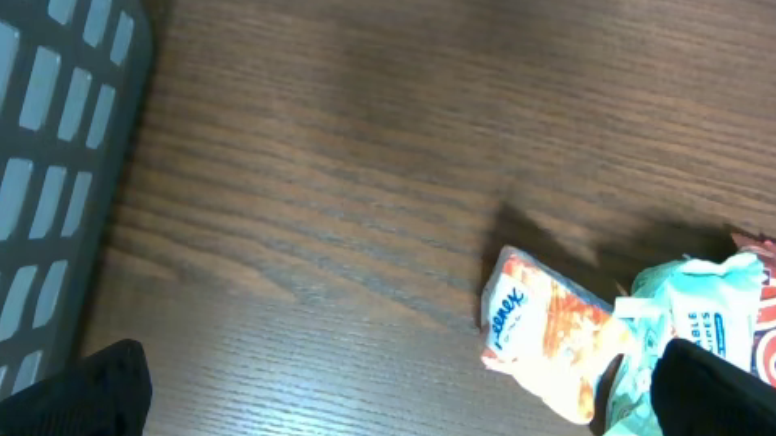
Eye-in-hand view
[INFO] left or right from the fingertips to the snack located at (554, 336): Right.
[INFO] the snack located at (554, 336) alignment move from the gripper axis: 6.4 centimetres to the right and 7.9 centimetres down.
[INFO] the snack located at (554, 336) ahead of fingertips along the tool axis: 9.5 centimetres.
